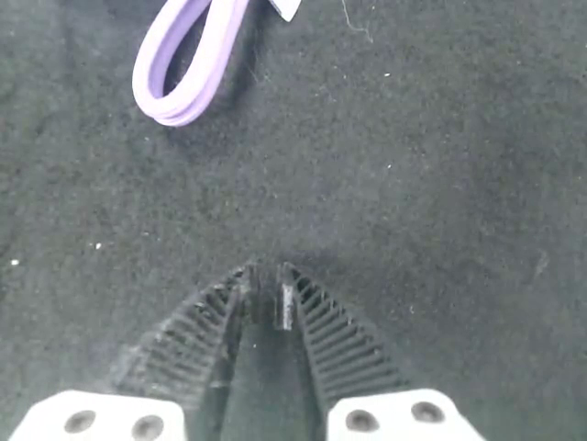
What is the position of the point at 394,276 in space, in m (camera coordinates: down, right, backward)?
(0.023, 0.039, -0.154)

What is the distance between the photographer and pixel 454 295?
153 mm

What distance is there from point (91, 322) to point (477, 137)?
15.9cm

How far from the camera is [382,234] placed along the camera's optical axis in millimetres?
155

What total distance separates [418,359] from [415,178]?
0.217 feet

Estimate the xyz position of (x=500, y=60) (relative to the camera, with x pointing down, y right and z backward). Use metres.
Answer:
(-0.059, 0.082, -0.162)

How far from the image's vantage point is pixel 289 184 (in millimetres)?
159

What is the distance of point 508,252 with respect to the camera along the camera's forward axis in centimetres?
15.6

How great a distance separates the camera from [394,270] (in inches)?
6.06

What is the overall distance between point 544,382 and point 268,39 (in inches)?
6.48

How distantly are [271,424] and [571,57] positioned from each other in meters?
0.18

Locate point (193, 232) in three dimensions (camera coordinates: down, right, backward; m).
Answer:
(0.007, -0.035, -0.156)

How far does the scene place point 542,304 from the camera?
15.5 cm

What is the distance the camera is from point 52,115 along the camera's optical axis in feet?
0.52

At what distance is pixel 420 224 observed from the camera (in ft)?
0.51

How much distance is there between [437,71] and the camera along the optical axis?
160 mm

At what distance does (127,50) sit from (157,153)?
0.04m

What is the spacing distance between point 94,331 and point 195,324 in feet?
0.23
